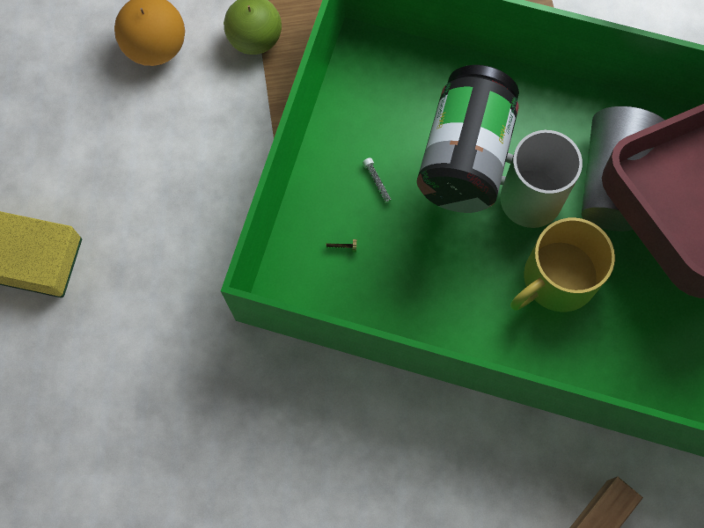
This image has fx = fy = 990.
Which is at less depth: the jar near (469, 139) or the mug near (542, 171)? jar
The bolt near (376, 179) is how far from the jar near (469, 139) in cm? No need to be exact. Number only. 18
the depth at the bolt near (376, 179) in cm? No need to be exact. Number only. 112
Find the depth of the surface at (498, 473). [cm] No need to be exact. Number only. 104
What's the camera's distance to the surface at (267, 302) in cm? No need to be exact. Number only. 97
